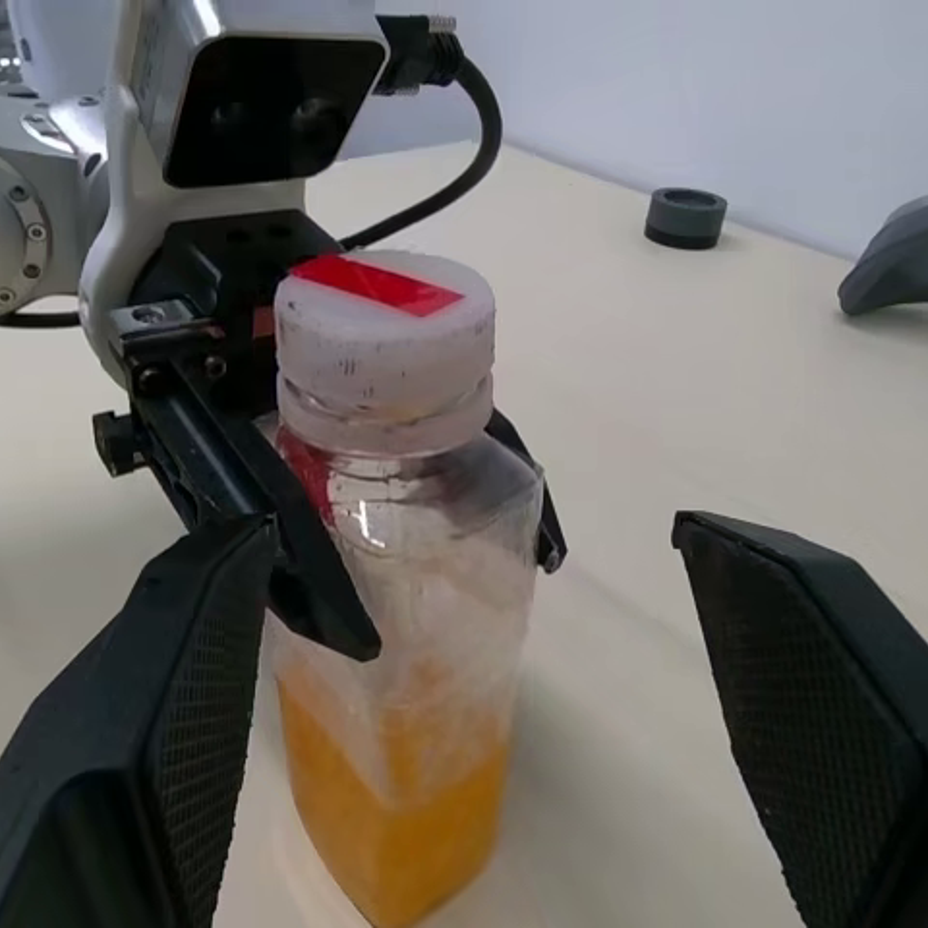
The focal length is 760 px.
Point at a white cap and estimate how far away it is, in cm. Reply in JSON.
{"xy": [385, 333], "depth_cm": 11.8}
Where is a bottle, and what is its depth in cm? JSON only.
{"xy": [430, 507], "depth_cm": 13.2}
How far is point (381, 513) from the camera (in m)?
0.131
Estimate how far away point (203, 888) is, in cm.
7.0
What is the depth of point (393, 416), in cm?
12.4
